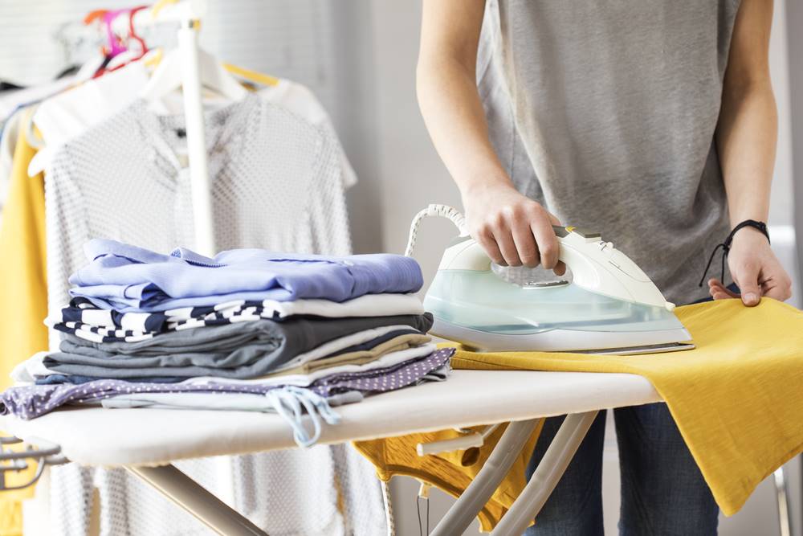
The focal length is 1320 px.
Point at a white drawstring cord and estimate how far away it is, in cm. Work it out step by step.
Pixel: (295, 414)
Opposite edges: (271, 389), (336, 423)
Size in pixels = sqrt((336 - 271)^2 + (423 - 389)^2) = 73 px
Physical size: about 5.6 cm
Distance = focal length * physical size / size in pixels = 1320 * 5.6 / 73 = 101.3 cm
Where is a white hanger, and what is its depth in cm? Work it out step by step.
Pixel: (208, 78)
Opposite edges: (151, 77), (247, 90)
Size in pixels = sqrt((247 - 151)^2 + (90 - 77)^2) = 97 px
Physical size: about 16.3 cm
Distance = focal length * physical size / size in pixels = 1320 * 16.3 / 97 = 221.8 cm
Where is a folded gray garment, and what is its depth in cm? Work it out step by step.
Pixel: (214, 349)
Opposite edges: (47, 365), (430, 323)
Size in pixels = sqrt((430 - 47)^2 + (365 - 323)^2) = 385 px
Physical size: about 32.3 cm
Distance = focal length * physical size / size in pixels = 1320 * 32.3 / 385 = 110.7 cm
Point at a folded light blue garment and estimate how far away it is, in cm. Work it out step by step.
Pixel: (231, 277)
Opposite edges: (70, 277), (421, 277)
Size in pixels = 421 - 70 = 351 px
Physical size: about 30.9 cm
Distance = focal length * physical size / size in pixels = 1320 * 30.9 / 351 = 116.2 cm
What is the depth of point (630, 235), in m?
1.694
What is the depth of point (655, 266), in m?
1.688
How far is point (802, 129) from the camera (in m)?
2.705
